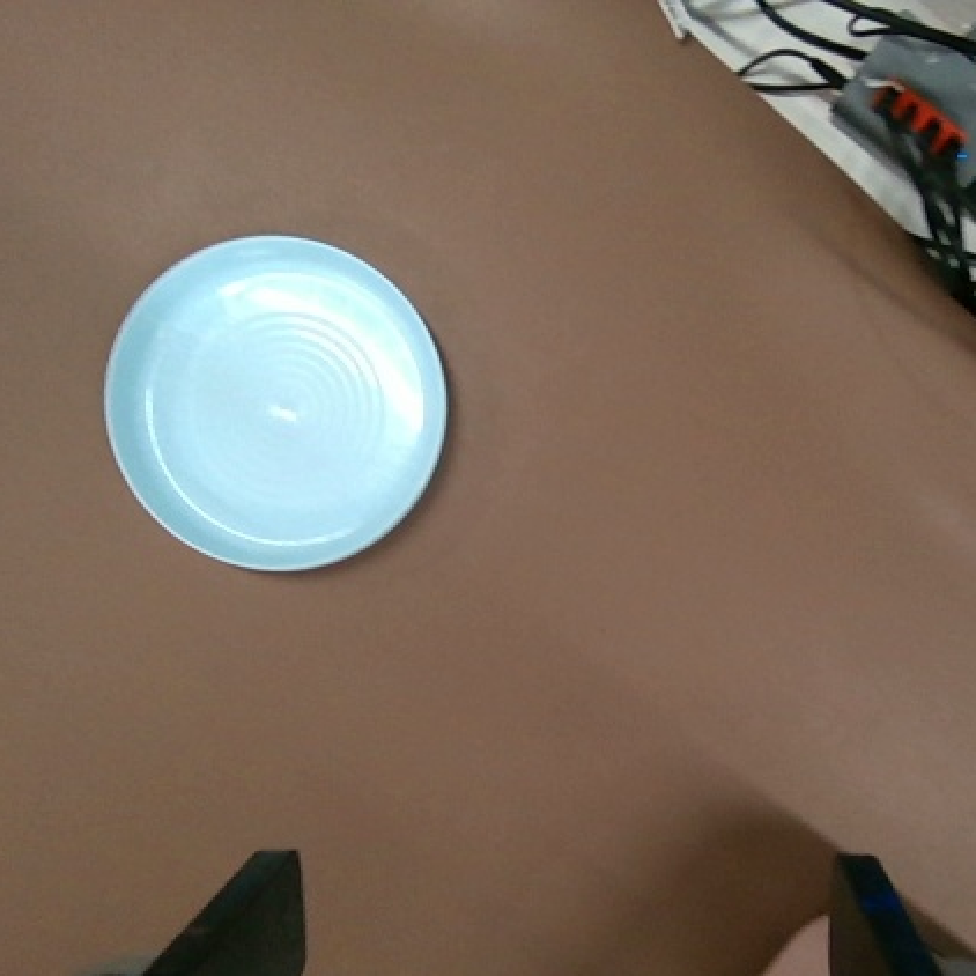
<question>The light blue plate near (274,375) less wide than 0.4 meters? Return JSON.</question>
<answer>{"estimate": true}</answer>
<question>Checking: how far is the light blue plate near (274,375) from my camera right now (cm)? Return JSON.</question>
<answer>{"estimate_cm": 50.9}</answer>
